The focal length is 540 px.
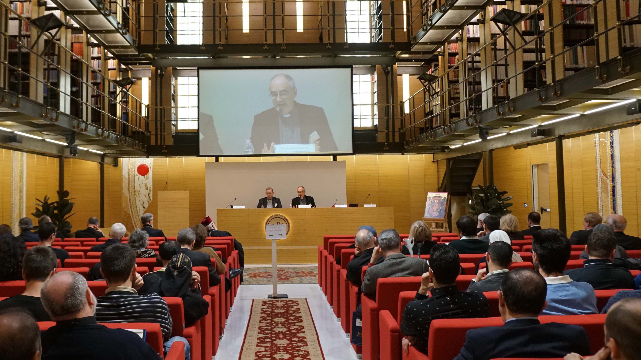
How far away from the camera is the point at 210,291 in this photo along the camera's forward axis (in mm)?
4258

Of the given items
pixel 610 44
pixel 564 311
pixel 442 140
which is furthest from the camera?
pixel 442 140

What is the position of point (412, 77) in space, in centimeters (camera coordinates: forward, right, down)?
(1544, 261, -294)

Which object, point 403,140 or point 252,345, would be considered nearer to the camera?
point 252,345

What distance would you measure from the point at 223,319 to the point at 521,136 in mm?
7595

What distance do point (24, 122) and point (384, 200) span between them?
32.6 feet

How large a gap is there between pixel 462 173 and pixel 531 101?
6856 mm

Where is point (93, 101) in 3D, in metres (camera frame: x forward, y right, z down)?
(12.32, -5.40, -1.87)

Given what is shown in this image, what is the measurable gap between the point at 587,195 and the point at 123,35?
32.0 feet

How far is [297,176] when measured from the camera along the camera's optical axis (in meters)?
12.9

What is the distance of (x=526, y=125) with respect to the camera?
32.3 feet

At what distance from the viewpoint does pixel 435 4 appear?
12009 mm

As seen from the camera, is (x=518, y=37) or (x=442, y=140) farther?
(x=442, y=140)

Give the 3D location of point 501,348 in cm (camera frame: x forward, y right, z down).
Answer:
(199, 63, 59)

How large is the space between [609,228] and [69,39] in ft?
33.8

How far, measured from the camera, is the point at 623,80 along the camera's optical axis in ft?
19.2

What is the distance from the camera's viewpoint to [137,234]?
188 inches

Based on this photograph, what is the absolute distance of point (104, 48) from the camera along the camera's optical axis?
12.5m

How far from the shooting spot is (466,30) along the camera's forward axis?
11904 millimetres

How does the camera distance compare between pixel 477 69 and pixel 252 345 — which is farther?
pixel 477 69

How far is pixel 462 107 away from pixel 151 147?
7.65 metres

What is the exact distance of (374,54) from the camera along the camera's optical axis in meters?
13.2

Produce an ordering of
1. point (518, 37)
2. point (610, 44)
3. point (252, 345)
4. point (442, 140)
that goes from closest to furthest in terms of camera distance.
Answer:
point (252, 345) → point (610, 44) → point (518, 37) → point (442, 140)
